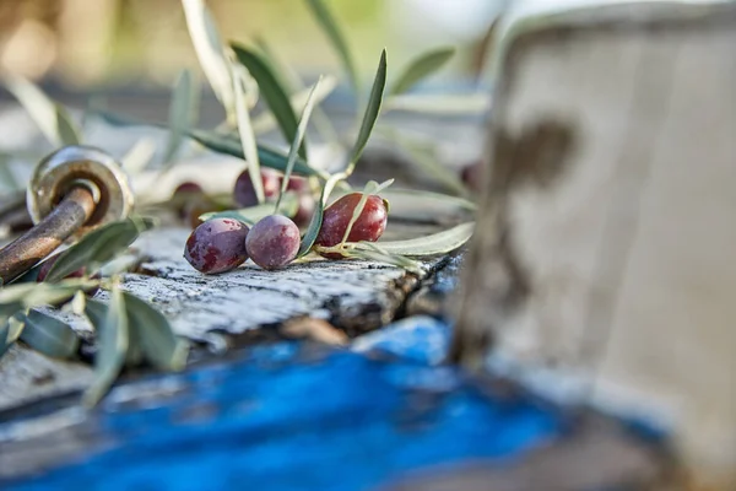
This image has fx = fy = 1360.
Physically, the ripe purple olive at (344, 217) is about 2.1 cm in length.
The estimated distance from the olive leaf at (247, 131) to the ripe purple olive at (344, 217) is 4.6 cm.
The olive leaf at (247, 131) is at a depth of 38.7 cm.
